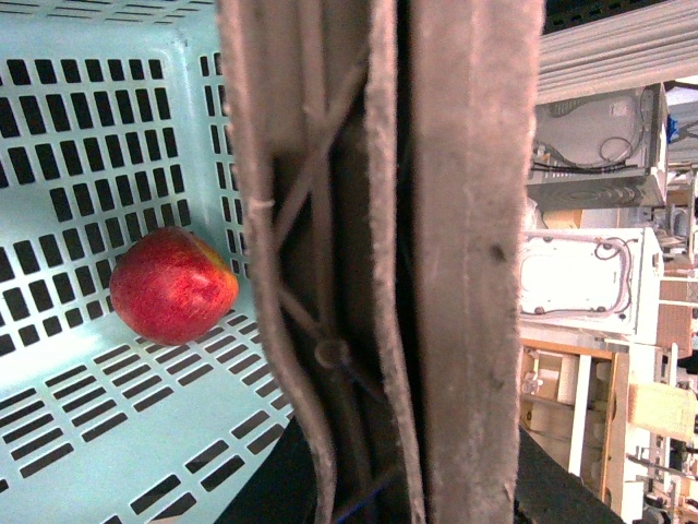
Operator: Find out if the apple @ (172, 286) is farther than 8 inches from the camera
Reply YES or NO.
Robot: YES.
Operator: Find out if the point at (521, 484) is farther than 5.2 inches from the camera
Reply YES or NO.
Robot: NO.
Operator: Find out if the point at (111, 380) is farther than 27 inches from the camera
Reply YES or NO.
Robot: NO.
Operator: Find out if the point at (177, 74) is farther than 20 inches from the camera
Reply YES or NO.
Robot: NO.
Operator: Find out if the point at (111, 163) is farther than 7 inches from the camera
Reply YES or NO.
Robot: YES.
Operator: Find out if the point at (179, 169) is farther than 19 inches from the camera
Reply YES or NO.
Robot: NO.
